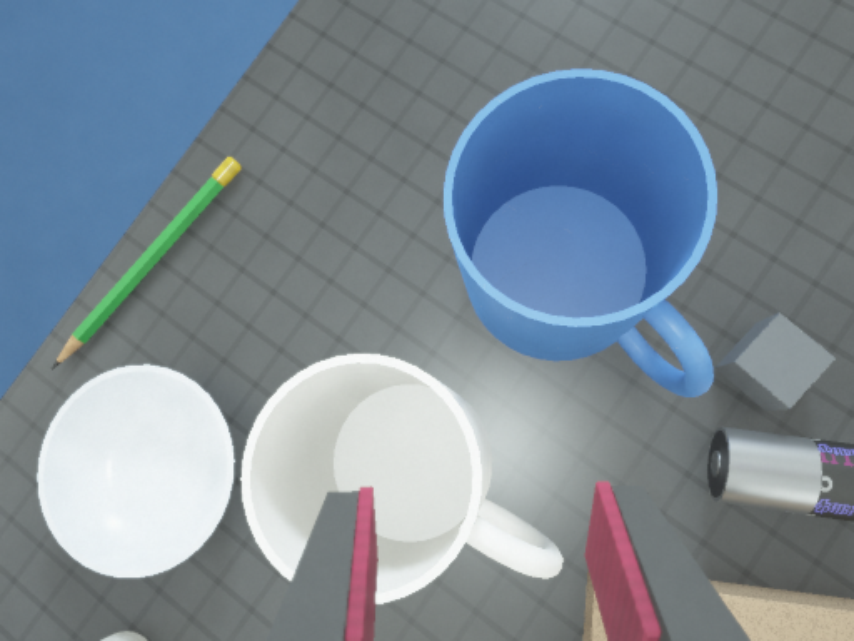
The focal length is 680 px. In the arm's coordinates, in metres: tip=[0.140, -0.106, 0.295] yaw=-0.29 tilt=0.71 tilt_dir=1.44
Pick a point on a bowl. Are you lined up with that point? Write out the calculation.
Bowl: pixel (135, 471)
Going straight down, the gripper lands at: (502, 462)
Offset right in the picture ≈ -0.187 m
Offset up in the picture ≈ -0.003 m
Picture right, in the arm's axes = (cos(yaw), sin(yaw)) = (cos(-0.29), sin(-0.29)) = (0.958, -0.286)
Picture up, in the arm's axes = (-sin(yaw), cos(yaw)) = (0.286, 0.958)
Move = offset right * picture right + offset up * picture up = -0.187 * (0.958, -0.286) + (-0.003) * (0.286, 0.958) = (-0.180, 0.051) m
New position = tip + move = (0.140, -0.106) + (-0.180, 0.051) = (-0.040, -0.055) m
Length of the move = sqrt((-0.180)^2 + 0.051^2) = 0.187 m
Lined up (within 0.02 m)? 0.187 >= 0.02, so no
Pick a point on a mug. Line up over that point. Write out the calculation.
Mug: pixel (391, 454)
Going straight down, the gripper lands at: (502, 462)
Offset right in the picture ≈ -0.055 m
Offset up in the picture ≈ 0.005 m
Picture right, in the arm's axes = (cos(yaw), sin(yaw)) = (cos(-0.29), sin(-0.29)) = (0.958, -0.286)
Picture up, in the arm's axes = (-sin(yaw), cos(yaw)) = (0.286, 0.958)
Move = offset right * picture right + offset up * picture up = -0.055 * (0.958, -0.286) + 0.005 * (0.286, 0.958) = (-0.051, 0.021) m
New position = tip + move = (0.140, -0.106) + (-0.051, 0.021) = (0.089, -0.085) m
Length of the move = sqrt((-0.051)^2 + 0.021^2) = 0.055 m
Lined up to begin with (within 0.02 m)? 0.055 >= 0.02, so no
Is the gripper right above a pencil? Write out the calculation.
Pencil: pixel (150, 257)
Going straight down, the gripper lands at: (502, 462)
Offset right in the picture ≈ -0.183 m
Offset up in the picture ≈ 0.108 m
Picture right, in the arm's axes = (cos(yaw), sin(yaw)) = (cos(-0.29), sin(-0.29)) = (0.958, -0.286)
Picture up, in the arm's axes = (-sin(yaw), cos(yaw)) = (0.286, 0.958)
Move = offset right * picture right + offset up * picture up = -0.183 * (0.958, -0.286) + 0.108 * (0.286, 0.958) = (-0.144, 0.156) m
New position = tip + move = (0.140, -0.106) + (-0.144, 0.156) = (-0.004, 0.050) m
Length of the move = sqrt((-0.144)^2 + 0.156^2) = 0.212 m
Lined up (within 0.02 m)? 0.212 >= 0.02, so no
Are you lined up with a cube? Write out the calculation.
Cube: pixel (774, 363)
Going straight down, the gripper lands at: (502, 462)
Offset right in the picture ≈ 0.119 m
Offset up in the picture ≈ 0.042 m
Picture right, in the arm's axes = (cos(yaw), sin(yaw)) = (cos(-0.29), sin(-0.29)) = (0.958, -0.286)
Picture up, in the arm's axes = (-sin(yaw), cos(yaw)) = (0.286, 0.958)
Move = offset right * picture right + offset up * picture up = 0.119 * (0.958, -0.286) + 0.042 * (0.286, 0.958) = (0.126, 0.006) m
New position = tip + move = (0.140, -0.106) + (0.126, 0.006) = (0.266, -0.100) m
Length of the move = sqrt(0.126^2 + 0.006^2) = 0.126 m
Lined up (within 0.02 m)? 0.126 >= 0.02, so no
